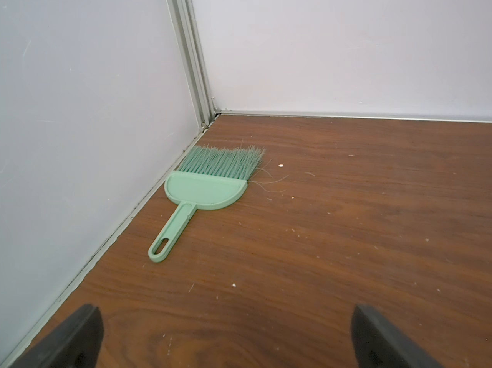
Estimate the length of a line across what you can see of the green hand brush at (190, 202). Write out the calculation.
Actual span ≈ 18.9 cm
Edges: (148, 252), (236, 148)
Span in the image = √((236 - 148)² + (252 - 148)²) = 136 px
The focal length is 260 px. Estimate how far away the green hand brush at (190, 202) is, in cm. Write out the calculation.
Depth = focal length · actual span / span in the image = 260 · 18.9 / 136 = 36.1 cm
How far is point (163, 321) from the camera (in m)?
0.233
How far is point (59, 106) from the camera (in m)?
0.288
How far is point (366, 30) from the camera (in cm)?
37.9
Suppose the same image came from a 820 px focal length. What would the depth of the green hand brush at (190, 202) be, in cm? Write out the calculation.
Depth = focal length · actual span / span in the image = 820 · 18.9 / 136 = 114.0 cm
